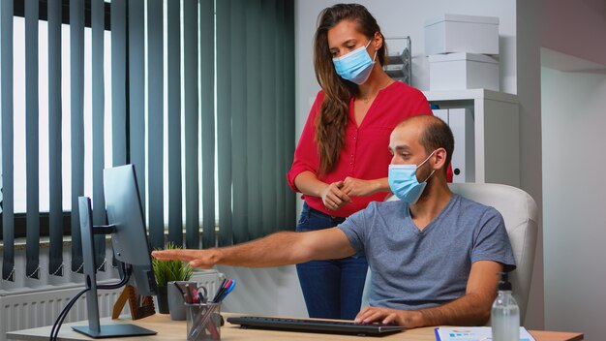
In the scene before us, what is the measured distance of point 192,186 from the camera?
4051 mm

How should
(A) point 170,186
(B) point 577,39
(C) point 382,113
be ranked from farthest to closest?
(B) point 577,39 → (A) point 170,186 → (C) point 382,113

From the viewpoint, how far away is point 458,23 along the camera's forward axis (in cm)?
373

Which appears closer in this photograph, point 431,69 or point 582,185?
point 431,69

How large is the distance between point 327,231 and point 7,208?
1641mm

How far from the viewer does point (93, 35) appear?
364cm

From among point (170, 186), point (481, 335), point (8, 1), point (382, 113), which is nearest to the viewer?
point (481, 335)

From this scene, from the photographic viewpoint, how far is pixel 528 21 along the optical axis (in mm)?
4148

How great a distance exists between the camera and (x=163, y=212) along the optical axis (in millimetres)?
3898

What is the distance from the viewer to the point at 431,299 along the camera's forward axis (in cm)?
210

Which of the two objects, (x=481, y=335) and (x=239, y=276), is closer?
(x=481, y=335)

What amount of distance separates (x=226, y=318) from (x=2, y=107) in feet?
5.69

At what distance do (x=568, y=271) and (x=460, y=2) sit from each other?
2306 millimetres

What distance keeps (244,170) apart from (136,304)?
217 centimetres

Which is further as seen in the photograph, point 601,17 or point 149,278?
point 601,17

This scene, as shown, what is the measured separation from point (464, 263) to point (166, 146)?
7.24ft

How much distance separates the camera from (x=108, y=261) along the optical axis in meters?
3.71

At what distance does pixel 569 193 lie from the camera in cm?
560

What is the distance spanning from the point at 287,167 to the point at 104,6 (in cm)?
138

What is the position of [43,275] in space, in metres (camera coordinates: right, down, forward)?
(-1.09, 0.44, 3.51)

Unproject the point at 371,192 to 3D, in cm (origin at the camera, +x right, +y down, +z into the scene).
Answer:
(20, 6, 239)

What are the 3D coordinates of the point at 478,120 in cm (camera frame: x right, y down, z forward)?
(76, -22, 360)

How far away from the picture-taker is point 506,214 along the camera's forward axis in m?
2.17
